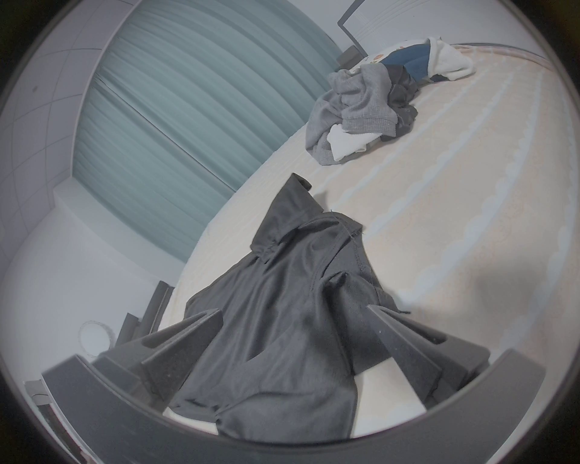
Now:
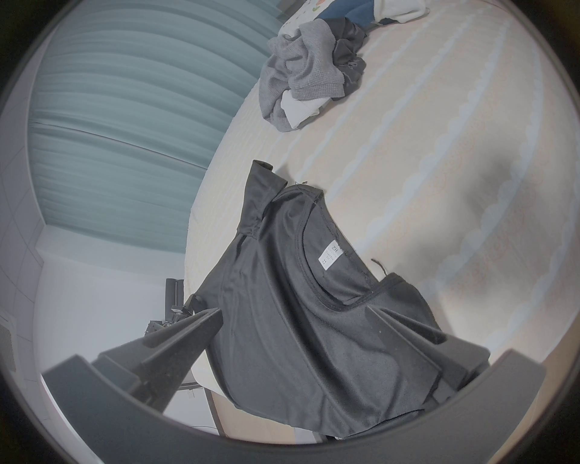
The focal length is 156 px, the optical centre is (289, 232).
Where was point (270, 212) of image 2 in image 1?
[291, 239]
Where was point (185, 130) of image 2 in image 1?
[229, 149]
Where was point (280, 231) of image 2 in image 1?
[296, 263]
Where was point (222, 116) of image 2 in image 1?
[265, 148]
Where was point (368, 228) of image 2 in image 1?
[418, 278]
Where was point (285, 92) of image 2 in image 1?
[333, 126]
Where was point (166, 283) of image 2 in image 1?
[158, 284]
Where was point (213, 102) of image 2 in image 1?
[260, 133]
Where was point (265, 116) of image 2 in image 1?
[308, 147]
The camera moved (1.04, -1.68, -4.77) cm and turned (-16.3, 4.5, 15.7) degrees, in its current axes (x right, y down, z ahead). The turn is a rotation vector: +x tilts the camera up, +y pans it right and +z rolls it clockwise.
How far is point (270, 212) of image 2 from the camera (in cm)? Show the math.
Match in image 1: (291, 239)
Lens distortion: small
With the camera's turn undone = (291, 239) rotated by (16.3, -4.5, -15.7) degrees = (274, 195)
Parallax in y = 195 - 212 = -17 px
Pixels from centre = 195 - 232 = -37 px
Depth = (focal length * move down - pixels from centre * move ahead) / parallax = (156 * (-1.68) - (-37) * (-4.77)) / (-17) = (-262.08 - 176.49) / (-17) = -438.57 / (-17) = 25.8 cm
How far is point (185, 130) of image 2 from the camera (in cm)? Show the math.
Match in image 1: (229, 149)
Lens distortion: too large to triangulate
Estimated depth ≈ 108.2 cm
